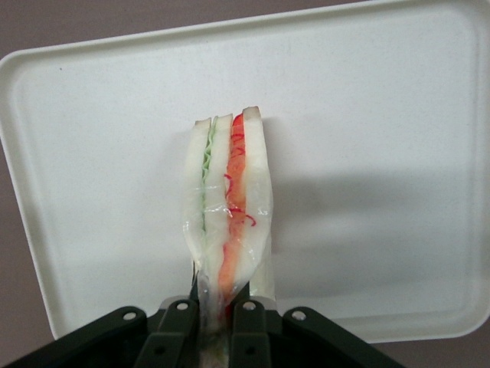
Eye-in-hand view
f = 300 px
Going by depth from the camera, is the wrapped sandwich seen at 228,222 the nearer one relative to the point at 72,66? Yep.
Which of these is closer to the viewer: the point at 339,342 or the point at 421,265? The point at 339,342.
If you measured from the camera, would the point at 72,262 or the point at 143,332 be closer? The point at 143,332.
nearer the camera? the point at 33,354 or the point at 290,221 The point at 33,354.
